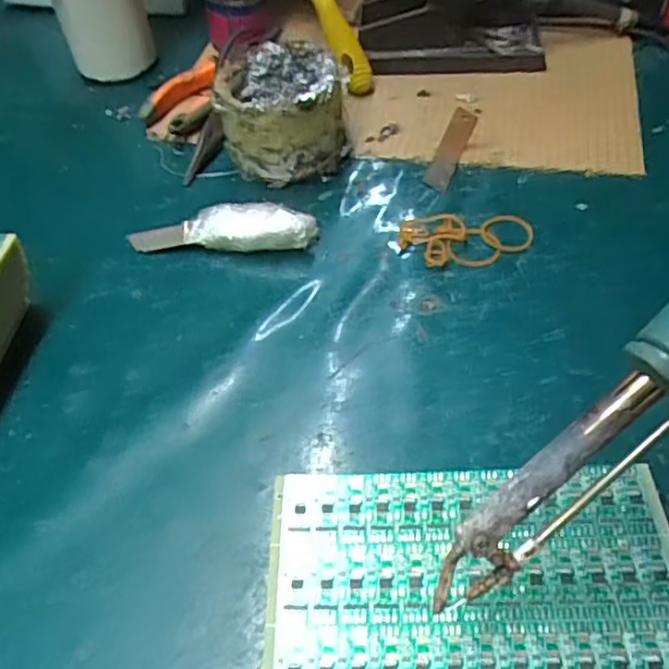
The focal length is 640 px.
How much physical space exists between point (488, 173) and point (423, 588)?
0.280m

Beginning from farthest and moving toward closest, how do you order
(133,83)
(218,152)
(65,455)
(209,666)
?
(133,83)
(218,152)
(65,455)
(209,666)

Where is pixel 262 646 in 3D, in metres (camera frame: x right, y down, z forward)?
(-0.028, 0.121, 0.249)

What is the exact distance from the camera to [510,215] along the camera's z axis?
405 millimetres

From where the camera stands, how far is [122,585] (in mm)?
270

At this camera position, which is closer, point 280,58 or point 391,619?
point 391,619

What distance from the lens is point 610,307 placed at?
354mm

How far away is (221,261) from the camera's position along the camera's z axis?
0.399m

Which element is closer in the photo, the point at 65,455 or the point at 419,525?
the point at 419,525

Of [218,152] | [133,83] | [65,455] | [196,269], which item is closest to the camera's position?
[65,455]

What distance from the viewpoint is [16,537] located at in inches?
11.33

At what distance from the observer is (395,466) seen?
0.295 metres

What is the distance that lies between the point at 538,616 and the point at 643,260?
22.3 cm

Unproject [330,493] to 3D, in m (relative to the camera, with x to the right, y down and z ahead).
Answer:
(-0.002, 0.071, 0.286)

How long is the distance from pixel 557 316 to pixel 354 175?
0.172m

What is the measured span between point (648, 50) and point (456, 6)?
0.187m

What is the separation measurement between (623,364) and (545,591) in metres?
0.128

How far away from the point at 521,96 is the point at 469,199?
7.05 inches

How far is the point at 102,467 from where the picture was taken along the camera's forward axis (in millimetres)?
308

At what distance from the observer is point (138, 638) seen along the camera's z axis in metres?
0.256

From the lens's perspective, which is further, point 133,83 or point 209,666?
point 133,83

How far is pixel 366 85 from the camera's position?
1.617 ft

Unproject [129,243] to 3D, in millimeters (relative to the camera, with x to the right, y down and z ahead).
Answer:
(-131, -58, 410)
